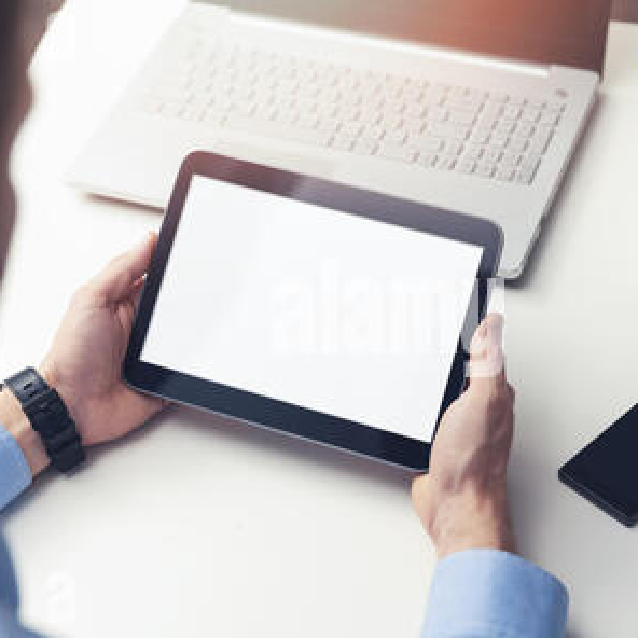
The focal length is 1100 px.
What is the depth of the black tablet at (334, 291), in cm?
82.4
